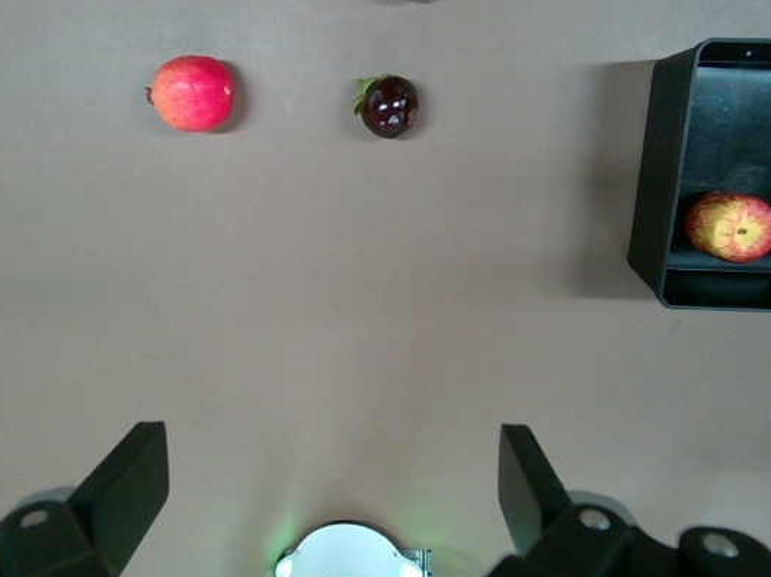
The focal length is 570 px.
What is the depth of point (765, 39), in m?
0.460
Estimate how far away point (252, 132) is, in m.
0.608
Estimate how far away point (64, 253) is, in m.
0.653
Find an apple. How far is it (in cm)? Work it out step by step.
Position in the image: (733, 228)
Opposite edges: (730, 260), (734, 194)
Apparent size = √((734 - 730)² + (260 - 194)²) = 66 px
Real size ≈ 6.5 cm
Depth = focal length · real size / apparent size = 570 · 6.5 / 66 = 56.1 cm
